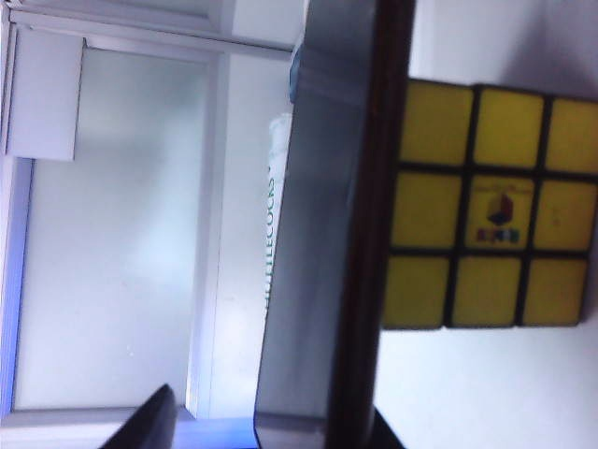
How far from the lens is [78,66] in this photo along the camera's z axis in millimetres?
620

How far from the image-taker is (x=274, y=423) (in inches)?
4.68

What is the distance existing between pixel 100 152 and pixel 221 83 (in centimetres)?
21.2

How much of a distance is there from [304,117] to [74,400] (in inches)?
25.42

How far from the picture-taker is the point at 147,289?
2.122 ft

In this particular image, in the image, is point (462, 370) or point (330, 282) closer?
point (330, 282)

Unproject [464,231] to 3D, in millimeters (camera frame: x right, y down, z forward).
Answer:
(38, 2, 101)

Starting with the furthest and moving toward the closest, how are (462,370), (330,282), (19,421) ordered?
(19,421), (462,370), (330,282)

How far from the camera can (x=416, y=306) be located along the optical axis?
0.326 ft

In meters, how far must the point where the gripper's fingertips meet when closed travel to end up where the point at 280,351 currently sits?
0.031

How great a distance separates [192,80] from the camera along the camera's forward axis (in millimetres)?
679

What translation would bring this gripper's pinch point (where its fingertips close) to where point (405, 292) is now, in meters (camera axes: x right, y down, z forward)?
(0.032, -0.021, 0.002)

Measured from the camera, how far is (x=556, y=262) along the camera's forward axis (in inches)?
4.27

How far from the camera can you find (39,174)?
618 millimetres

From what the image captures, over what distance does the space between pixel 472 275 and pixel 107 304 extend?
633mm

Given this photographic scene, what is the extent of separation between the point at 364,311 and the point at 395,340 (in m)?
0.156

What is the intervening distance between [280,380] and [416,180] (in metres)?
0.068

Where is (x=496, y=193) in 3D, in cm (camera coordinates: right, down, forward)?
(4.6, -0.7, 10.1)

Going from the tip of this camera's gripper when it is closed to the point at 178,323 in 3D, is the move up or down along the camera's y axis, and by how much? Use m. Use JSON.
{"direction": "down", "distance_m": 0.117}

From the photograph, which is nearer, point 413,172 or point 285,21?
point 413,172

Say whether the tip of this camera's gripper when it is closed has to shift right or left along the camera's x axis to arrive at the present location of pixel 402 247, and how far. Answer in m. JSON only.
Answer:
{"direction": "right", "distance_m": 0.031}

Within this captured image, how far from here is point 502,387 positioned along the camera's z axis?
5.72 inches

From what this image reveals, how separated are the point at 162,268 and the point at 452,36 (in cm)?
56.9

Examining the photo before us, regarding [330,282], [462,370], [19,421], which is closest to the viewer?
[330,282]

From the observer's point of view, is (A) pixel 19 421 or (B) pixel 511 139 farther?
(A) pixel 19 421

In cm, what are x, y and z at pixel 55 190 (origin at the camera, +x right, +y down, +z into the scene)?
(-36.3, -4.8, 62.3)

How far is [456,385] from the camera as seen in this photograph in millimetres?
171
